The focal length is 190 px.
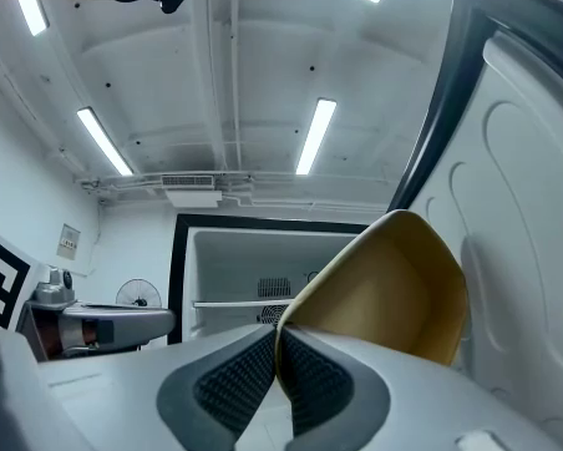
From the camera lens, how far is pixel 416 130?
2780 mm

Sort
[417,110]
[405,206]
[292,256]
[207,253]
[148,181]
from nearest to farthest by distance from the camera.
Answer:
[405,206] < [207,253] < [292,256] < [417,110] < [148,181]

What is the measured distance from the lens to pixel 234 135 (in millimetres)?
2768

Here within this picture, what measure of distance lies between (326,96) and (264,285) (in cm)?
280.5

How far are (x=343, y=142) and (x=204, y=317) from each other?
3.482m

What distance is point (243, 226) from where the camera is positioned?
12.25 inches

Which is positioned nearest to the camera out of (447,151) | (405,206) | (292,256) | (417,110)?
(447,151)

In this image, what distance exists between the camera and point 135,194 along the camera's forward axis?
133.16 inches

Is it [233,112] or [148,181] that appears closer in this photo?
[233,112]

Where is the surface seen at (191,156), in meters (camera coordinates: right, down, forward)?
(-1.544, -1.198, 2.974)

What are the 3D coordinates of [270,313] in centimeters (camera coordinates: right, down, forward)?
(-2.7, 21.9, 44.1)

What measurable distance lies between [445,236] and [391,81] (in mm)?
3098

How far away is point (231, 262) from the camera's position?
1.489ft

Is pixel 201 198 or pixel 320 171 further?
pixel 320 171

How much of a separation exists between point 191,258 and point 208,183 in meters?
2.884

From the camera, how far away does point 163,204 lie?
11.366 ft

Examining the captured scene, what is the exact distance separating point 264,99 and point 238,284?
265.5 centimetres

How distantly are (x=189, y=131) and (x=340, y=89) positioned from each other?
88.04 inches

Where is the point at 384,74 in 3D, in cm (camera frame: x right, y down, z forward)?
(136.7, -204.9, 197.0)

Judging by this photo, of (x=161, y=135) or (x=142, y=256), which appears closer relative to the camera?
(x=161, y=135)

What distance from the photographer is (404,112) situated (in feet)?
8.214

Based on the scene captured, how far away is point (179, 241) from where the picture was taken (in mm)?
270

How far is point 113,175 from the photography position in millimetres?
2697
